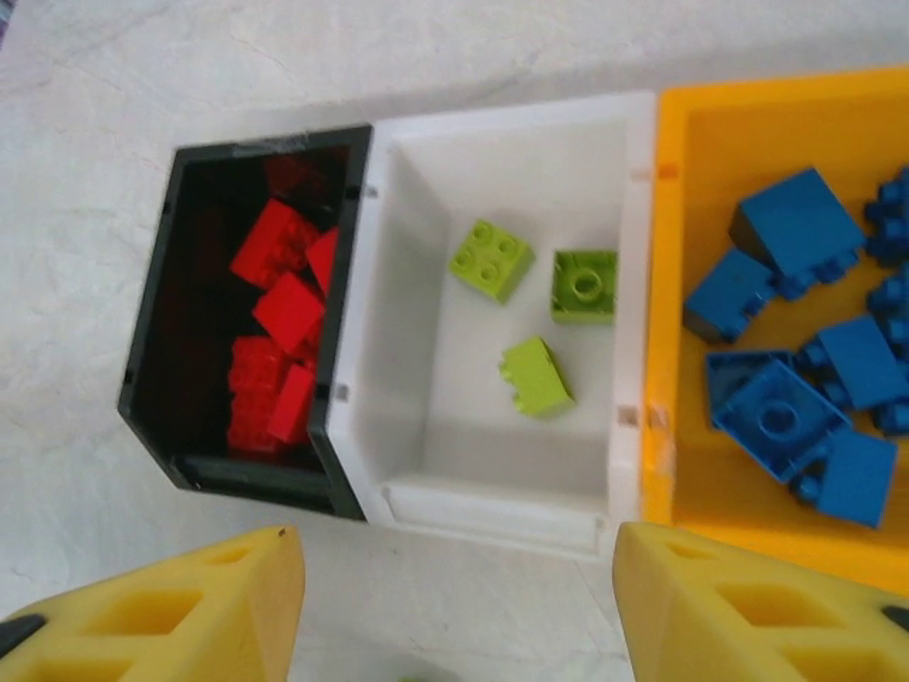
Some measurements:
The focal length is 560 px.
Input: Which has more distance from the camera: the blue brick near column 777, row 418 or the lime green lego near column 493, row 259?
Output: the lime green lego
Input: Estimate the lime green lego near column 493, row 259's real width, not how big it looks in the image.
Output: 3.4 centimetres
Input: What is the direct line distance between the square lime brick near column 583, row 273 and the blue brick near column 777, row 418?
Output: 10.1 centimetres
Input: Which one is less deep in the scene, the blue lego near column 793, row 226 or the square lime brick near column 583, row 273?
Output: the blue lego
